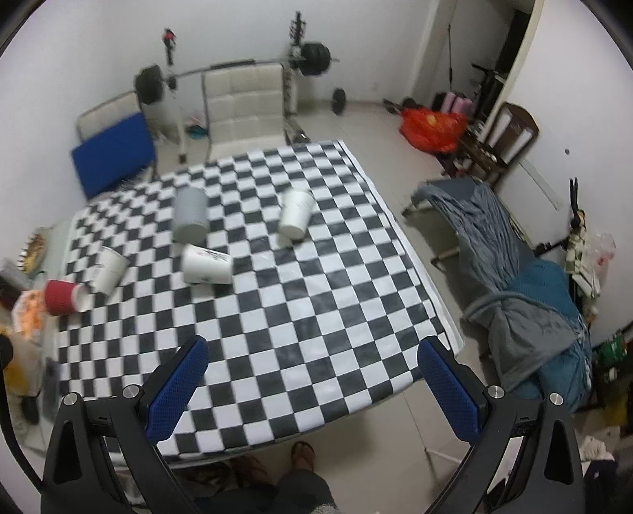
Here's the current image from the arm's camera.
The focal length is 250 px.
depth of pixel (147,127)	97 centimetres
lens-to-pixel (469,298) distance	134 centimetres
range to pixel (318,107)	237 centimetres
